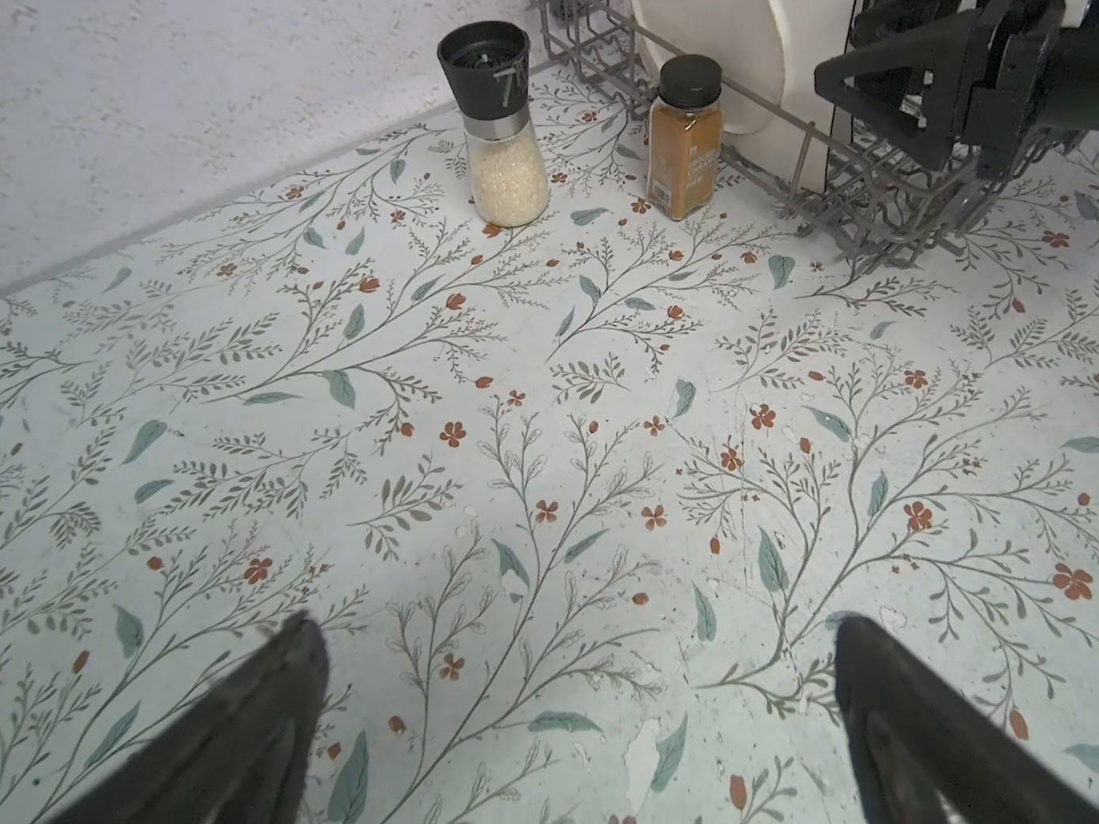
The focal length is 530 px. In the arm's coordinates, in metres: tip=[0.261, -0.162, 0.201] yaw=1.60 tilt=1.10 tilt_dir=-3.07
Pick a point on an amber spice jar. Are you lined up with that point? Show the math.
Amber spice jar: at (688, 111)
Going straight down, the gripper lands at: (613, 721)
Gap right in the picture ≈ 0.066 m
Gap up in the picture ≈ 0.325 m
Picture right, in the arm's axes = (cos(yaw), sin(yaw)) = (cos(1.60), sin(1.60)) = (-0.029, 1.000)
Picture up, in the arm's axes = (-sin(yaw), cos(yaw)) = (-1.000, -0.029)
Move = gap right × picture right + gap up × picture up = 0.066 × (-0.029, 1.000) + 0.325 × (-1.000, -0.029) = (-0.327, 0.057) m
Goal = tip + move = (0.261, -0.162) + (-0.327, 0.057) = (-0.066, -0.105) m
Distance to move = √((-0.327)² + 0.057²) = 0.332 m
Lined up (within 0.02 m)? 0.332 ≥ 0.02, so no
